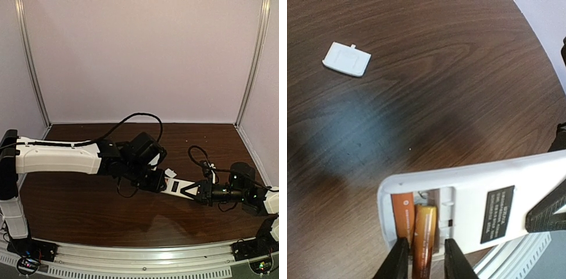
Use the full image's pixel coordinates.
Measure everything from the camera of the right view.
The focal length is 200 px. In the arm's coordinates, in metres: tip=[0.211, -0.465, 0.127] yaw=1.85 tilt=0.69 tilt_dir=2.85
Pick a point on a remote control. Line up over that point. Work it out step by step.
Remote control: pixel (494, 186)
Going straight down, the gripper lands at: (426, 246)
Gap right in the image ~ 0.027 m
Gap up in the image ~ 0.032 m
Image right, in the arm's axes = (cos(yaw), sin(yaw)) = (cos(1.85), sin(1.85)) = (-0.276, 0.961)
Image up, in the arm's axes = (-sin(yaw), cos(yaw)) = (-0.961, -0.276)
Move = gap right * image right + gap up * image up = 0.027 * (-0.276, 0.961) + 0.032 * (-0.961, -0.276) = (-0.038, 0.017) m
Target = tip + move = (0.211, -0.465) + (-0.038, 0.017) = (0.173, -0.448) m
Distance to move = sqrt((-0.038)**2 + 0.017**2) = 0.042 m
Lined up before the move (within 0.02 m)? 0.042 >= 0.02, so no
